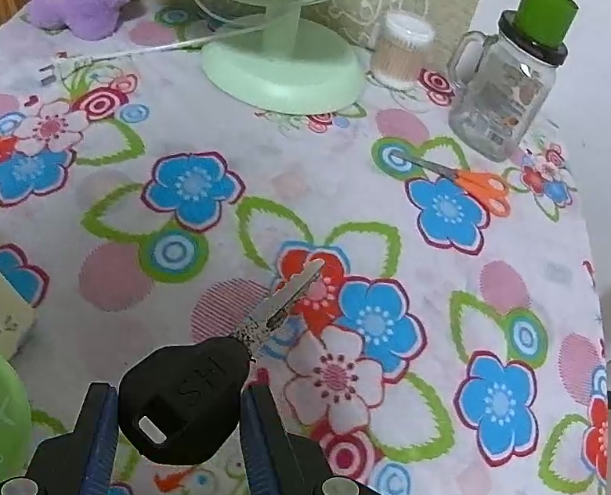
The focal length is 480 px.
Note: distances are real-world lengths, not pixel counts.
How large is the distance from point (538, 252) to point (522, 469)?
20.1 centimetres

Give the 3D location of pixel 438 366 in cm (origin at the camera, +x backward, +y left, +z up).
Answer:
(-32.9, -9.8, -8.1)

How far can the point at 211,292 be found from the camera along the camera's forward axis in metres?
0.322

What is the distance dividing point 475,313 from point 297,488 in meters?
0.313

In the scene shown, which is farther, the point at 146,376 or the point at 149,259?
the point at 149,259

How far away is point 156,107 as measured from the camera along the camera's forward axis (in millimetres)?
420

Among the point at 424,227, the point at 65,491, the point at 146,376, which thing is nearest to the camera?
the point at 65,491

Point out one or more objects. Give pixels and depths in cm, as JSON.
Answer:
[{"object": "black key", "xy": [190, 399], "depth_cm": 11.4}]

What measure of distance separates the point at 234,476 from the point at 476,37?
440 millimetres

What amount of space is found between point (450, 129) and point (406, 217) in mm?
153

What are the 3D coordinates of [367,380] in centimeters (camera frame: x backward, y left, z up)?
(-31.1, -4.4, -8.6)

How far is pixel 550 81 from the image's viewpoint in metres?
0.399

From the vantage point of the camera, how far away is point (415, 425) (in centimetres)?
30.0

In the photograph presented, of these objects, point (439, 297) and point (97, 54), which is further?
point (97, 54)

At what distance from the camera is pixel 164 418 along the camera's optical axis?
0.369 feet

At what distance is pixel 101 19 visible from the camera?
45.7cm

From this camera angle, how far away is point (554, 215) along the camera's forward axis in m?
0.457

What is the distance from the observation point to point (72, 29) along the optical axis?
46.4 centimetres
